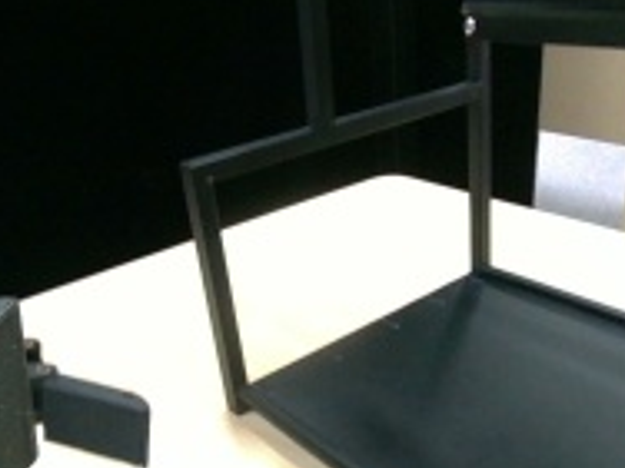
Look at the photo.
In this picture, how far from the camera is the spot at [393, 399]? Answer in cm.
~35.9 cm

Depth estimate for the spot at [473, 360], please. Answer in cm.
~38.6 cm

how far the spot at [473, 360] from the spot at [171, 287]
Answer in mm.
~227 mm

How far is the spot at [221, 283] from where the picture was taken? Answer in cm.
~33.5 cm

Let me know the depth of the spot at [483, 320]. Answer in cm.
~41.9 cm

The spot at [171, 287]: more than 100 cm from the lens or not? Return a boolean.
false

